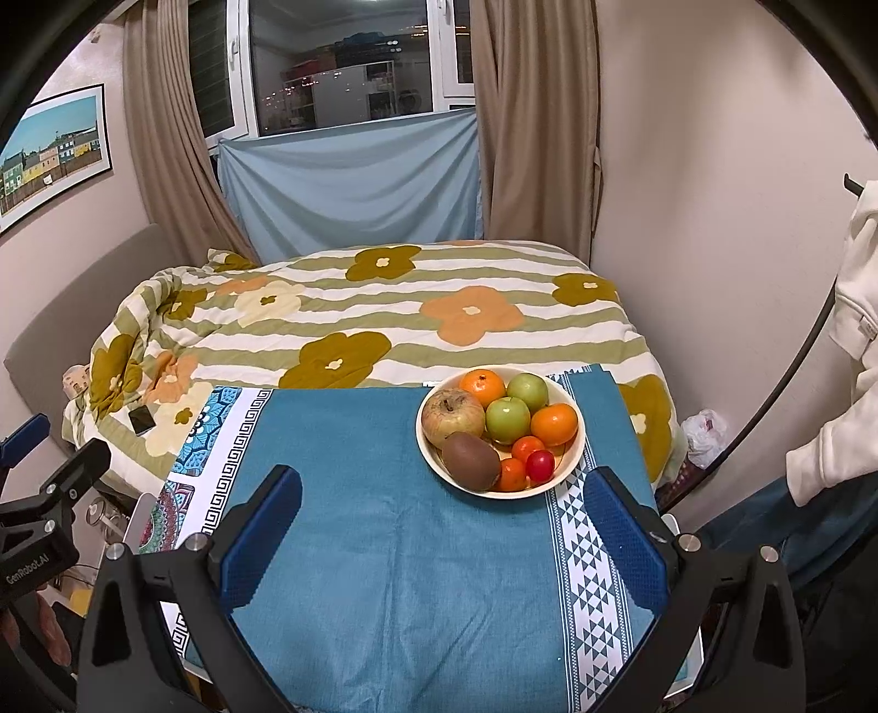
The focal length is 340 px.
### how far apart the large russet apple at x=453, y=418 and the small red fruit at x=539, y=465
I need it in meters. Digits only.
0.103

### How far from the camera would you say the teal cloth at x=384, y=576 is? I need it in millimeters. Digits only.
290

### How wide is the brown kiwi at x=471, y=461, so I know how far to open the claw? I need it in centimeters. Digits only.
6.5

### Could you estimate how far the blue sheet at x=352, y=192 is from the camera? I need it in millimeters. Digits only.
1406

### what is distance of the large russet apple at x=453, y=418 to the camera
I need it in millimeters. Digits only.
355

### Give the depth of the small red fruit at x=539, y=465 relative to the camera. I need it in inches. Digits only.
12.9

